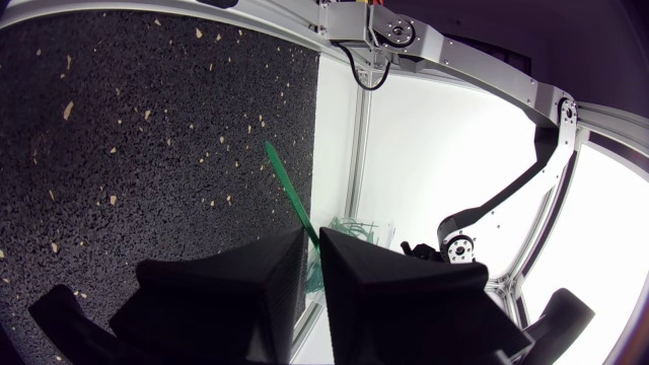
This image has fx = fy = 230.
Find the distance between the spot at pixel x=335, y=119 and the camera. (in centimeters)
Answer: about 49.8 cm
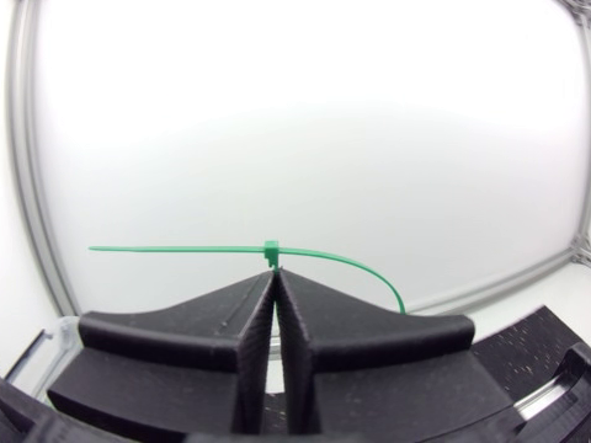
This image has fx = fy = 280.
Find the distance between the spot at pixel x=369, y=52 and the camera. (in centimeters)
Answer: about 34.3 cm
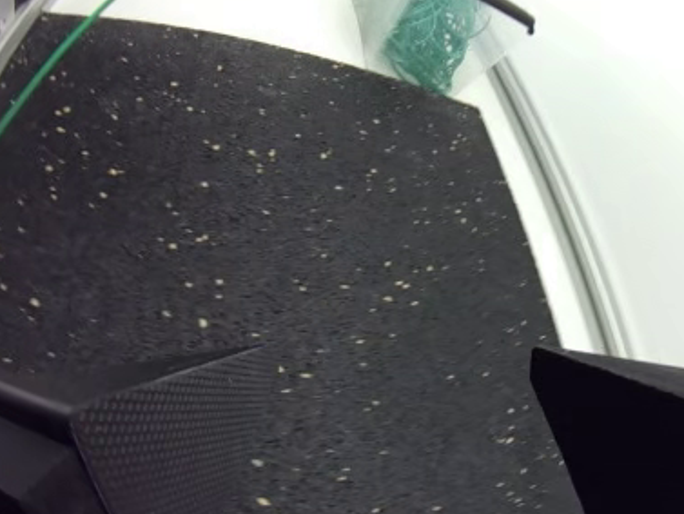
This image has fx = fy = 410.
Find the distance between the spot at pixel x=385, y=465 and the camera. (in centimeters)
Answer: about 26.8 cm
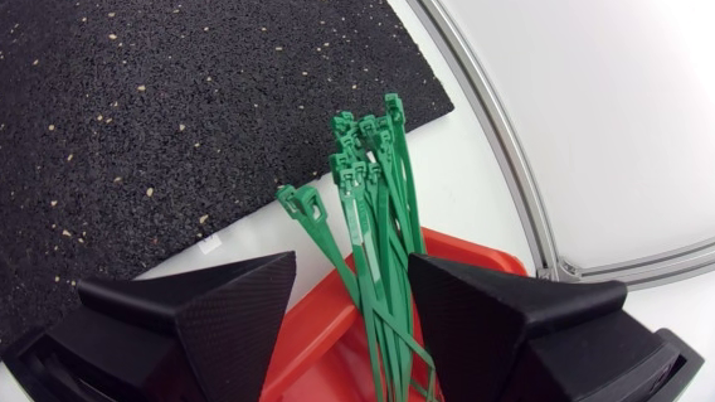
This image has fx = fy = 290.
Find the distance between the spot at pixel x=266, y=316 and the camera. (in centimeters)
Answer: about 8.9 cm
